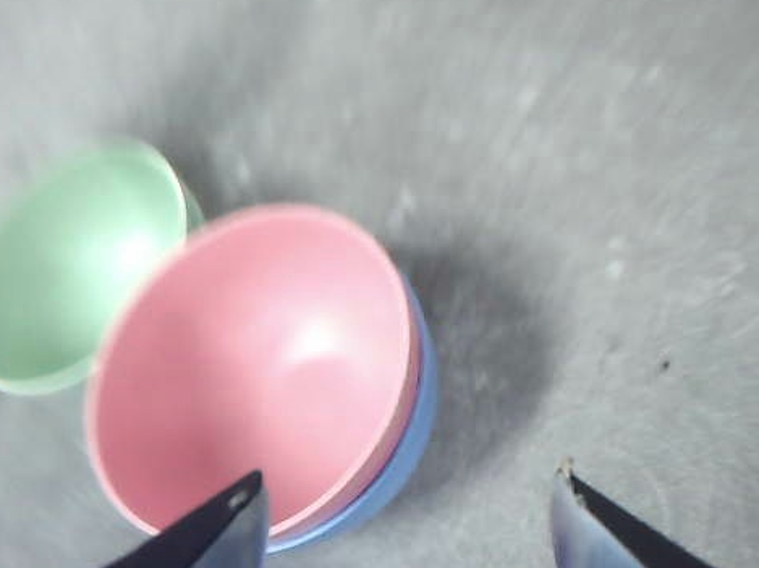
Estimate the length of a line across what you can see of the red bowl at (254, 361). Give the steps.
True size ≈ 15.6 cm
Edges: (102, 349), (436, 403)
Size in pixels = √((436 − 102)² + (403 − 349)²) = 338 px
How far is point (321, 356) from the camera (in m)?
0.386
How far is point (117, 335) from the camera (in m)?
0.338
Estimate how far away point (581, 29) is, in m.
0.420
